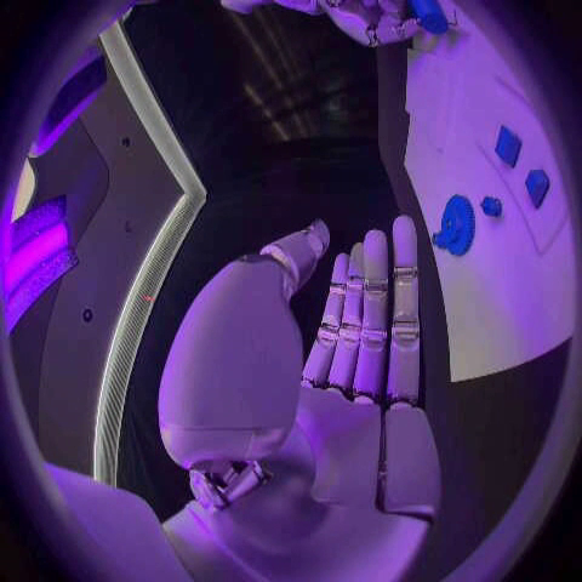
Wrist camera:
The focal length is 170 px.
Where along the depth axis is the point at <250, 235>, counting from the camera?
92.0cm.
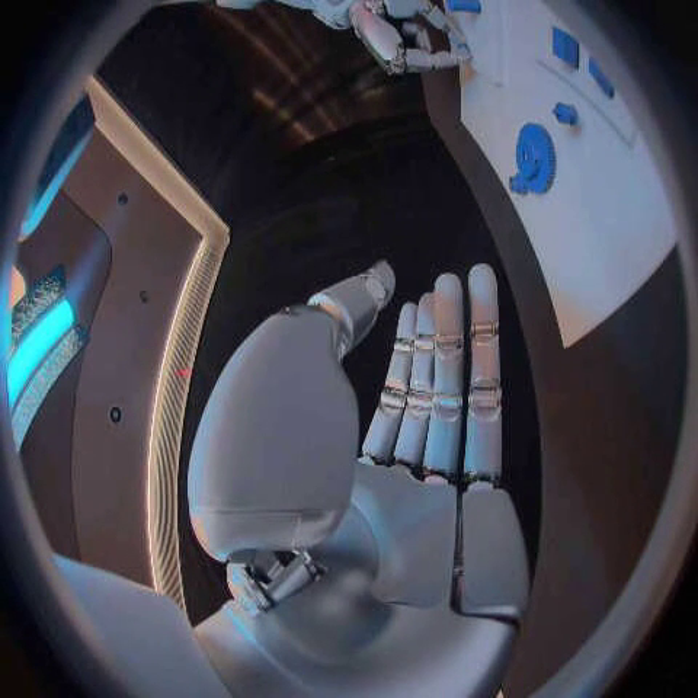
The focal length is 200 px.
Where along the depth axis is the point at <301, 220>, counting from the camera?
92.9cm.
